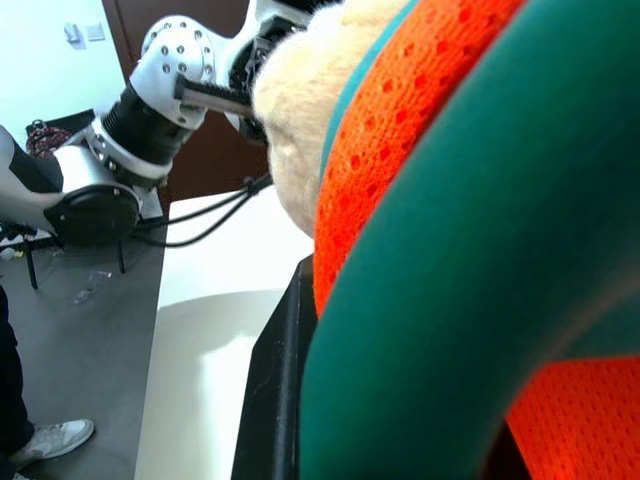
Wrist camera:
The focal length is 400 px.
Which is farther away in this picture, the teal strap near x=449, y=300 or the point at x=175, y=334?
1) the teal strap near x=449, y=300
2) the point at x=175, y=334
2
What is the Euclidean distance between the point at x=117, y=118 and the teal strap near x=449, y=300?
1) 0.172 m
2) 0.308 m
2
Give the 3D distance separating the point at x=175, y=334 and the point at x=173, y=74.
1) 0.249 m
2) 0.773 m
3) 0.438 m
1
